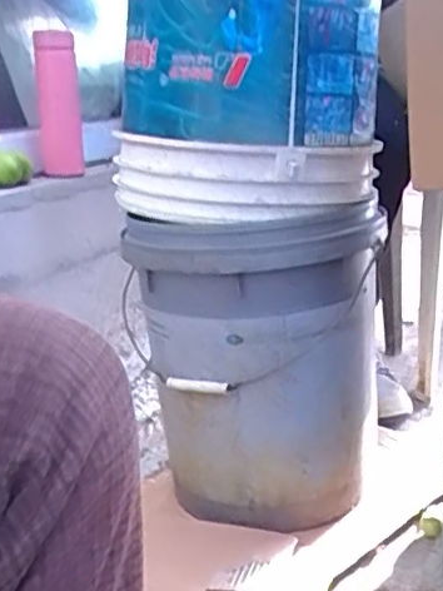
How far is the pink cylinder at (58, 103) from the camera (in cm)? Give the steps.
Endpoints: (54, 29), (63, 177)
Actual span ≈ 25.3 cm
Span in the image = √((63 − 54)² + (177 − 29)²) = 148 px
Focal length ≈ 730 px
Depth = focal length × actual span / span in the image = 730 × 25.3 / 148 = 124.8 cm
